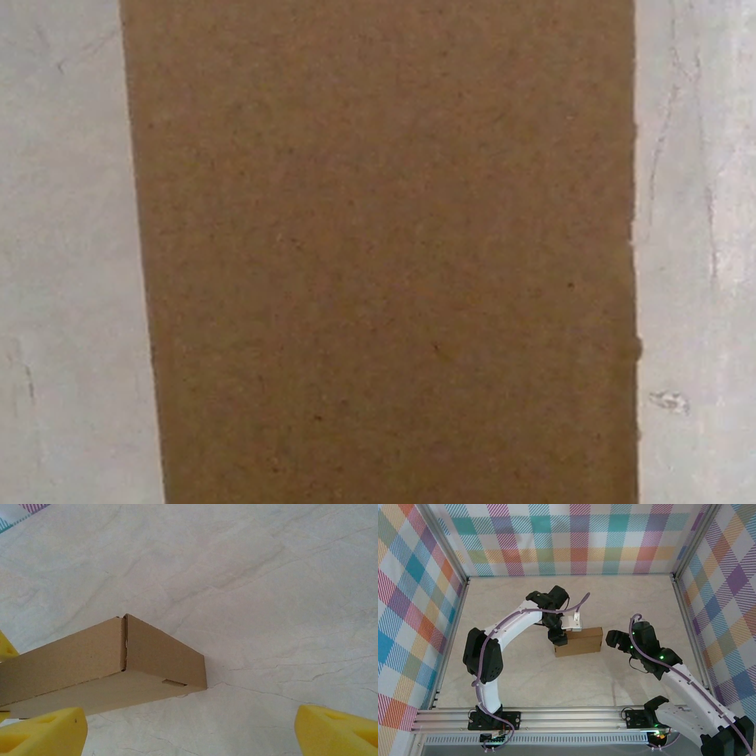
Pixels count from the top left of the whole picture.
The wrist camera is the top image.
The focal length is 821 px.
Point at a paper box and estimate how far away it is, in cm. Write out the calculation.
Position in the image: (384, 250)
Opposite edges: (144, 258), (628, 239)
Size in the image = √((628 − 144)² + (258 − 239)²) = 484 px
Real size ≈ 4.0 cm
Depth = focal length × real size ÷ size in the image = 821 × 4.0 ÷ 484 = 6.8 cm
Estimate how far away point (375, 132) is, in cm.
6.7
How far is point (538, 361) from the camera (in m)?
0.068
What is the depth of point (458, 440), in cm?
6.9
